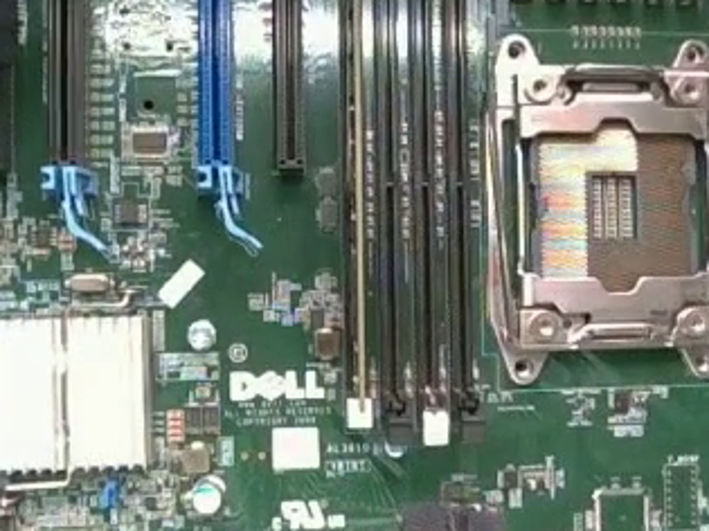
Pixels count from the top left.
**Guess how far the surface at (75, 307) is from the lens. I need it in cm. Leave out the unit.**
25.2

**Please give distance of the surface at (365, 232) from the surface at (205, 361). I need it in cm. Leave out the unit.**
5.8

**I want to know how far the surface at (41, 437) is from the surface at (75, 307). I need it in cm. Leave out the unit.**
3.7

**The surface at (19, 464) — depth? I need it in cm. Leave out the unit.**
24.2

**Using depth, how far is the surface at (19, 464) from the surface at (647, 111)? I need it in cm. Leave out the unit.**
20.4

